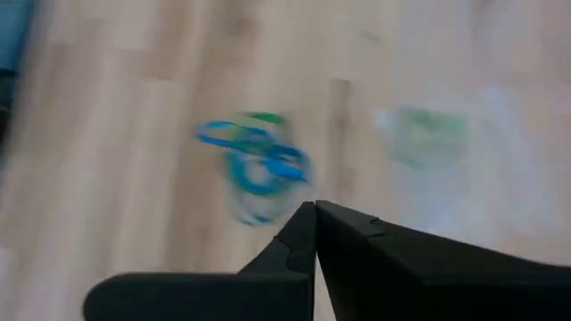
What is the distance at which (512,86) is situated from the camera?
1.091ft

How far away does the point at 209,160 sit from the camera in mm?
319

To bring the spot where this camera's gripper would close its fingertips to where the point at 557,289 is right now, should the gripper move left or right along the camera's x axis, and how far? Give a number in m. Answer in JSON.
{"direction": "right", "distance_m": 0.021}

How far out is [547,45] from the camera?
13.43 inches

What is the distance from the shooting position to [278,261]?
2.49 inches

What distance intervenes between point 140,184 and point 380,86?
0.291 m

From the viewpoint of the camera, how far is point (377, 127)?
325mm

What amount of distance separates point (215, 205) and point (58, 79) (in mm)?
241

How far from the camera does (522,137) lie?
1.057 ft

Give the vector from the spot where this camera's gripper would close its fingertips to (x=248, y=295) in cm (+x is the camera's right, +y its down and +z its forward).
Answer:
(-1.5, -0.2, -7.4)

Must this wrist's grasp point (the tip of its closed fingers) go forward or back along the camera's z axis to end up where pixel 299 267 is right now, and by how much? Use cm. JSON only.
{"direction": "back", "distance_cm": 4.8}

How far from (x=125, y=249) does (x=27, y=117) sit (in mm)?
194

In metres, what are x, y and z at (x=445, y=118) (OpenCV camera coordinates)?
(0.180, -0.050, 0.326)

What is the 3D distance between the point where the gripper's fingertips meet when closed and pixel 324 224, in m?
0.026

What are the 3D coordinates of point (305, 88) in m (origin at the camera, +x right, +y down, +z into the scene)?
(0.021, -0.085, 0.333)

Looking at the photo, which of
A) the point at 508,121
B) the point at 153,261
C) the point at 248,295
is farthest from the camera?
the point at 508,121

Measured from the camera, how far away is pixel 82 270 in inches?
11.77

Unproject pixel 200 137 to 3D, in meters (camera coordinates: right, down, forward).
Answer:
(-0.097, -0.028, 0.324)

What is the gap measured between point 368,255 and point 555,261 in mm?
361

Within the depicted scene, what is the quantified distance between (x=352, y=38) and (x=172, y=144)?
0.800 feet

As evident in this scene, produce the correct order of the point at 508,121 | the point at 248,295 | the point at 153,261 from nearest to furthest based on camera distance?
the point at 248,295
the point at 153,261
the point at 508,121

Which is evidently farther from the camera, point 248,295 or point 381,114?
point 381,114

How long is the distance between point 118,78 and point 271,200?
0.230 metres

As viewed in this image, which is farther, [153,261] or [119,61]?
[119,61]

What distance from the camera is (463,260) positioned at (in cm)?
5.0

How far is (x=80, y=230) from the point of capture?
0.306 m

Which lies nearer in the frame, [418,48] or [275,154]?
[275,154]
